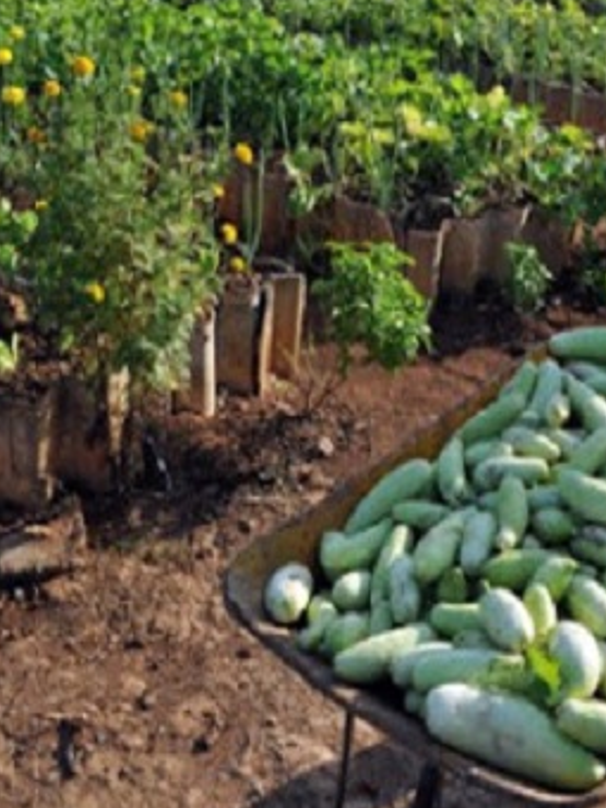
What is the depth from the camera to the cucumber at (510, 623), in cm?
206.2
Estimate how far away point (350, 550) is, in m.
2.291
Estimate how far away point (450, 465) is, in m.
2.449
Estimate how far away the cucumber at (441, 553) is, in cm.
222.9
